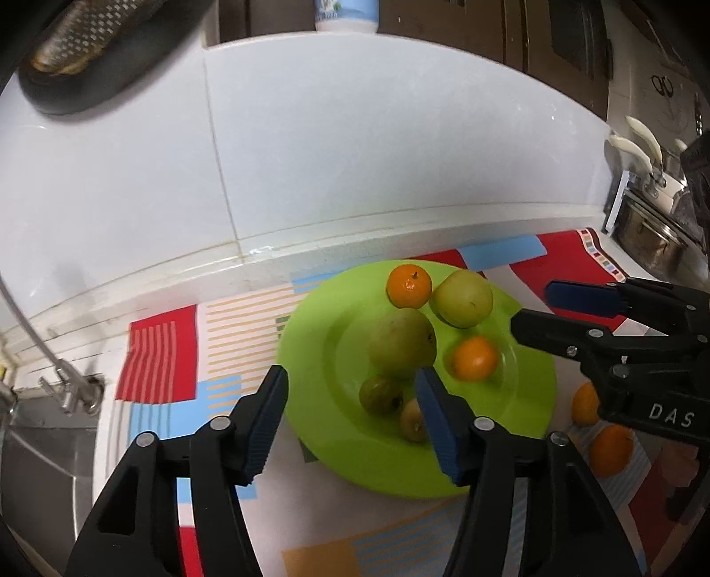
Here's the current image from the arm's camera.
**Could you work out the distance between the white tiled wall at <355, 156> and the lime-green plate at <320, 355>?**
175 mm or so.

**Need depth of the lime-green plate at <320, 355> from the camera.**
Roughly 198 mm from the viewpoint.

**From where the camera sits, does point <394, 83> lie nearer than point <443, 169>?**
yes

**Identify the one closer to the camera: point <428, 466> or point <304, 337>.**
It's point <428, 466>.

**Is point <475, 182> more in the foreground than point <135, 393>?**
no

**Let me know the depth of the white tiled wall at <355, 156>.**
Approximately 222 mm.

**point <234, 83> further than 70 mm from cam**
yes

**Judging from the image, how far is point <475, 182> from point <443, 169>?**
approx 52 mm

